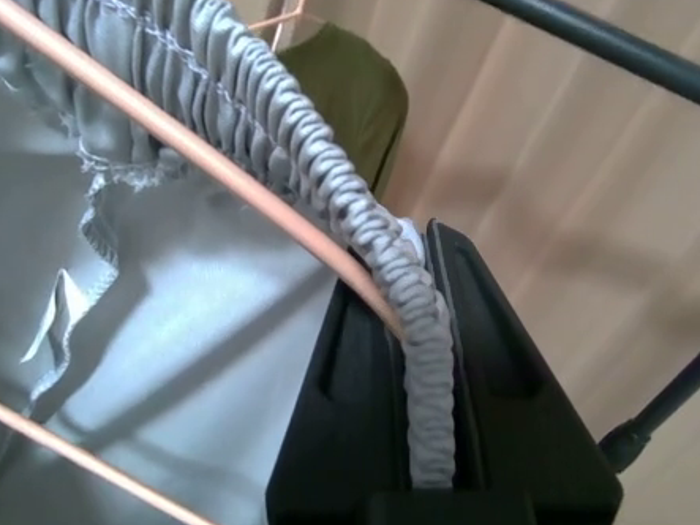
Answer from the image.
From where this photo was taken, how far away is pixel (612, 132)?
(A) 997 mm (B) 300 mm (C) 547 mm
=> C
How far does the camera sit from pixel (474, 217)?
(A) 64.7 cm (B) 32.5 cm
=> A
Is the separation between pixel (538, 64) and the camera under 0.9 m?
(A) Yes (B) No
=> A
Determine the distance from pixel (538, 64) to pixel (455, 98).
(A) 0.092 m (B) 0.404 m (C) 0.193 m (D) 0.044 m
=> A
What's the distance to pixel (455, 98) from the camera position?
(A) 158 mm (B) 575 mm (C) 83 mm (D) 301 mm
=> B
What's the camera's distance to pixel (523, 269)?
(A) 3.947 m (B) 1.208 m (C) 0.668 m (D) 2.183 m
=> C
